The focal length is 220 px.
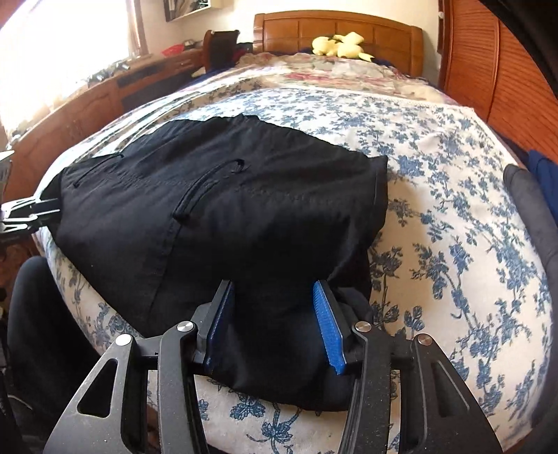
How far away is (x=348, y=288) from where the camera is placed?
12.1 centimetres

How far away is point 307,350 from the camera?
0.340 ft

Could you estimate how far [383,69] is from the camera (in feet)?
3.286

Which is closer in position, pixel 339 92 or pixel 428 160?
pixel 428 160

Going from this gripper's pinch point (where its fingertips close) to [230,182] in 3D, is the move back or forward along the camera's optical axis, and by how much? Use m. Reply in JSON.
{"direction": "forward", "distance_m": 0.042}

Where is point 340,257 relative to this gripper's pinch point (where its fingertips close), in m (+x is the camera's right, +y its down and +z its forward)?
(0.041, -0.020, 0.001)

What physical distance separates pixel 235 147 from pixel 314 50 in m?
1.595

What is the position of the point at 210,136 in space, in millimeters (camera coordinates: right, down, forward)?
(-85, -128, 264)

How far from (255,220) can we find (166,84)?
69.94 inches

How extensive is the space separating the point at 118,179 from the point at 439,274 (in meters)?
0.340

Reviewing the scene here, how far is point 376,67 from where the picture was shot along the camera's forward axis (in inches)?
39.77

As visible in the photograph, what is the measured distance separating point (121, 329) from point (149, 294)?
61 mm

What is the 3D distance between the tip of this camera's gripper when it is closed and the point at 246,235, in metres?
0.039

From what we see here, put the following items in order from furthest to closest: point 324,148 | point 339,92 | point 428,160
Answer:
point 339,92 > point 428,160 > point 324,148

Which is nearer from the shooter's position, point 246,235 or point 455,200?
point 246,235

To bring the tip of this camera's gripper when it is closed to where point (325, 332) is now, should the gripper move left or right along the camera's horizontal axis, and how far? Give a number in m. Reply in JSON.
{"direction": "right", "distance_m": 0.022}

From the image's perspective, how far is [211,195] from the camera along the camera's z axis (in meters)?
0.158

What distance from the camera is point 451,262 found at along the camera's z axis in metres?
0.144

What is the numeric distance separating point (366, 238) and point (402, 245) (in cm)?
5.5

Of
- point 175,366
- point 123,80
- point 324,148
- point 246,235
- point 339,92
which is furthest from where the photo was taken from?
point 123,80

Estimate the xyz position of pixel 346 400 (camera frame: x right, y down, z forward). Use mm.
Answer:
(38, 87, 80)

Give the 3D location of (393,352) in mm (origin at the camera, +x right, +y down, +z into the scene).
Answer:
(46, 46, 62)

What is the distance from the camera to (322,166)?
7.94 inches

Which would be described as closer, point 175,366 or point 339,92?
point 175,366

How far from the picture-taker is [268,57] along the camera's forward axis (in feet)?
4.036

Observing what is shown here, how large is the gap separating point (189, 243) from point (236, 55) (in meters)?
1.818

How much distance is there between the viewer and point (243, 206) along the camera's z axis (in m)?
0.149
